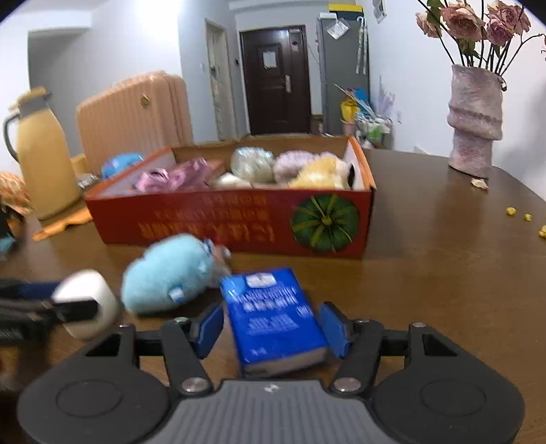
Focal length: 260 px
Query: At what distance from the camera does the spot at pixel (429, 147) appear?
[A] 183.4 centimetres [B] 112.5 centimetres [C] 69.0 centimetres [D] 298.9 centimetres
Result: B
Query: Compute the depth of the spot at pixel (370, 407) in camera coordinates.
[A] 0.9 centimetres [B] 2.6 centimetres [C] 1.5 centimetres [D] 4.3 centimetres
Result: D
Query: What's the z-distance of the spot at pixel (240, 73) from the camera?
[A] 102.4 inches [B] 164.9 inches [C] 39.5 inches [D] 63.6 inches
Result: B
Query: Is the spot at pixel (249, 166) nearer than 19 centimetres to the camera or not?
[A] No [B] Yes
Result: A
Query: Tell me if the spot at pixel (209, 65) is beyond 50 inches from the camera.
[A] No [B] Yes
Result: B
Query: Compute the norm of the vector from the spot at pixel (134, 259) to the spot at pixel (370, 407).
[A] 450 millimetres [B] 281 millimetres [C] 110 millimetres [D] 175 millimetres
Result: B
